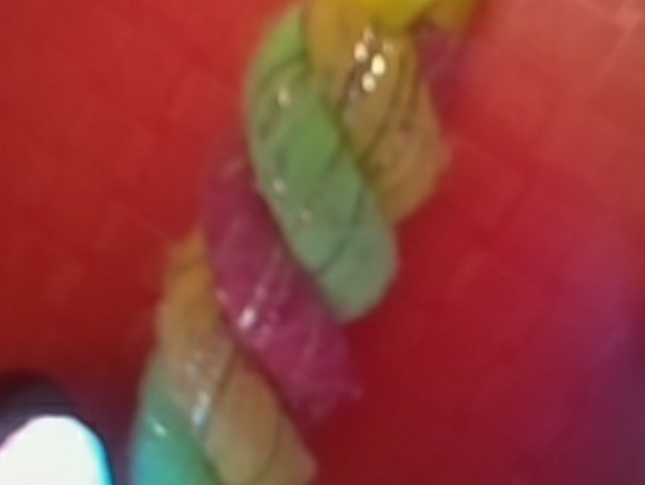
I want to know how far the surface at [354, 247] is from the camera.
7.2 centimeters

Give me the range from the camera to the surface at [607, 136].
7.5 centimeters

What's the as-the-crow-flies distance from the surface at [607, 136] to the surface at [354, 247]?
2.9 centimeters

From the camera's point of view, is the surface at [391, 24] more than 3 centimeters away? (Y/N)
Y

